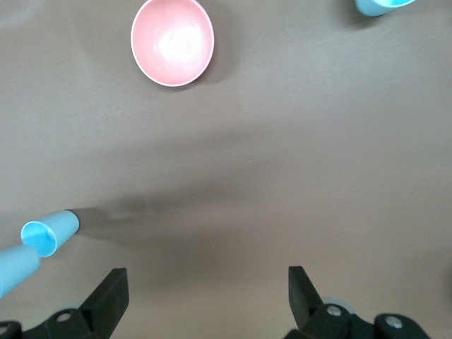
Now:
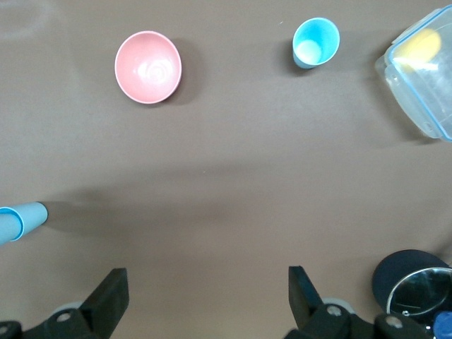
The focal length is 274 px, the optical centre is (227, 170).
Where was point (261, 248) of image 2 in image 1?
[323, 243]
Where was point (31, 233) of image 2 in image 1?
[66, 244]
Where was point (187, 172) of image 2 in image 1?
[229, 163]
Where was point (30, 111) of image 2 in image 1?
[43, 110]
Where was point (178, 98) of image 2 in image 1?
[211, 75]
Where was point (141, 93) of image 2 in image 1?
[166, 74]
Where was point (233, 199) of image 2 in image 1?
[287, 190]
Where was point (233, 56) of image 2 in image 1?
[276, 13]
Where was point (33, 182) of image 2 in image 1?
[58, 189]
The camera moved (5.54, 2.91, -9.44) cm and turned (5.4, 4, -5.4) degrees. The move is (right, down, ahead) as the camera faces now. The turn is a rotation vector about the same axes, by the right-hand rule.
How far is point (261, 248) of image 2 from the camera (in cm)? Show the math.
In image 1: (323, 243)
Lens distortion: small
With the camera's turn undone = (323, 243) rotated by (-5.4, -4, 5.4) degrees = (296, 278)
Parallax in x = 296 - 261 = 35 px
Pixels from centre = 296 - 227 = 69 px
Depth = (focal length * move right - pixels from centre * move ahead) / parallax = (274 * 5.54 - 69 * (-9.44)) / 35 = (1517.96 - (-651.36)) / 35 = 2169.32 / 35 = 62.0 cm
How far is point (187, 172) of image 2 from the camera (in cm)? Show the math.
In image 1: (229, 163)
Lens distortion: small
With the camera's turn undone = (229, 163) rotated by (-5.4, -4, 5.4) degrees = (209, 188)
Parallax in x = 209 - 187 = 22 px
Pixels from centre = 209 - 227 = -18 px
Depth = (focal length * move right - pixels from centre * move ahead) / parallax = (274 * 5.54 - (-18) * (-9.44)) / 22 = (1517.96 - 169.92) / 22 = 1348.04 / 22 = 61.3 cm
